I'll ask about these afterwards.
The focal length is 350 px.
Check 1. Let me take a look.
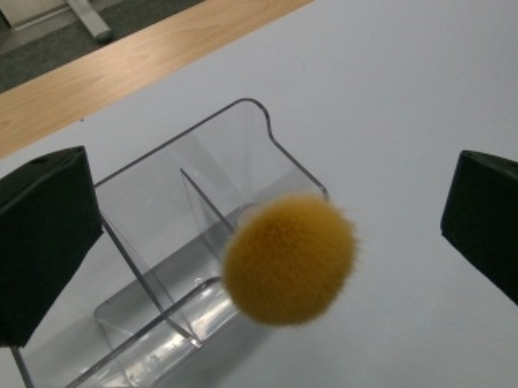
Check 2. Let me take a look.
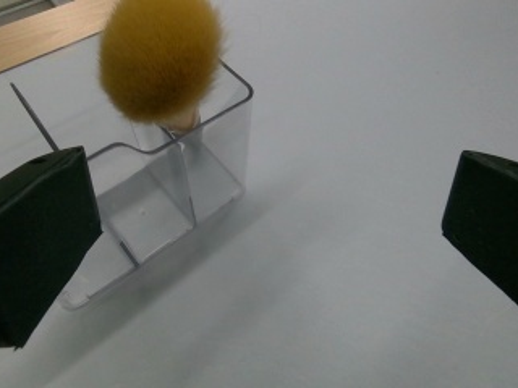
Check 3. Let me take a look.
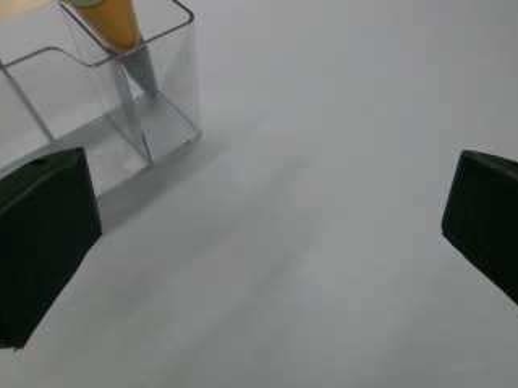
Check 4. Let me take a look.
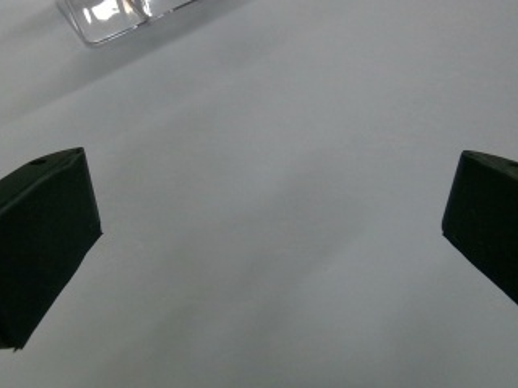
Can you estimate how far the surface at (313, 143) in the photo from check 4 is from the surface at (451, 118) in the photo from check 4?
~3.5 in.
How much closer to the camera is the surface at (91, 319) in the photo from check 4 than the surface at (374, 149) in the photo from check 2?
4.1 in.
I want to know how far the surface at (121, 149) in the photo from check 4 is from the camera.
~7.5 in.
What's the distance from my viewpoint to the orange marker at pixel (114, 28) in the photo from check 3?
~5.7 in.
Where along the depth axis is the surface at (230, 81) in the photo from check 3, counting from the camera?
~10.6 in.
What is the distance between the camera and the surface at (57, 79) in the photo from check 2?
~10.8 in.
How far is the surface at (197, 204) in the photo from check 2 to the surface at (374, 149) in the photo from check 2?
~5.5 in.
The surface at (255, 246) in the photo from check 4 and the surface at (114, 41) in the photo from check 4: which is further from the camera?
The surface at (114, 41) in the photo from check 4.
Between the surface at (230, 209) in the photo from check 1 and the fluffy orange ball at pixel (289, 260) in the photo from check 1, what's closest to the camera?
The fluffy orange ball at pixel (289, 260) in the photo from check 1.
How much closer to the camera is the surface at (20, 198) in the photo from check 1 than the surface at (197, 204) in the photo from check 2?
5.4 in.
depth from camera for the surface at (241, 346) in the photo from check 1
~8.1 in.
